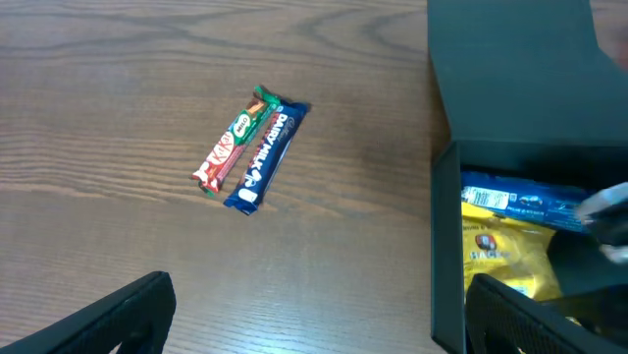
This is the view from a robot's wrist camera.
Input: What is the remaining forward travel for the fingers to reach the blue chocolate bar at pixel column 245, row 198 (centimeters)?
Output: around 23.5 cm
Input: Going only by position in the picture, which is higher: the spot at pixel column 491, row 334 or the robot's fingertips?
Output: the robot's fingertips
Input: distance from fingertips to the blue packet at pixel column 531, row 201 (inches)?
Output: around 11.4 in
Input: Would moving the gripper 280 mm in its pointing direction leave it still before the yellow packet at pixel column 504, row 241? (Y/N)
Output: N
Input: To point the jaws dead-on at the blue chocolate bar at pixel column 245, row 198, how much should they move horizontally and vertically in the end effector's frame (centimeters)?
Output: 7.8 cm left / 10.3 cm down
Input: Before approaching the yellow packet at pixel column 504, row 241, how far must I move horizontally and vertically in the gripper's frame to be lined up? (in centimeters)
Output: 17.1 cm right / 10.6 cm down
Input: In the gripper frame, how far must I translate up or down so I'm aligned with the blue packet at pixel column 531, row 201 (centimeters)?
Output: 8.0 cm down
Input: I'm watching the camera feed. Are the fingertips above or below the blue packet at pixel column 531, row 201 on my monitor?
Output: below
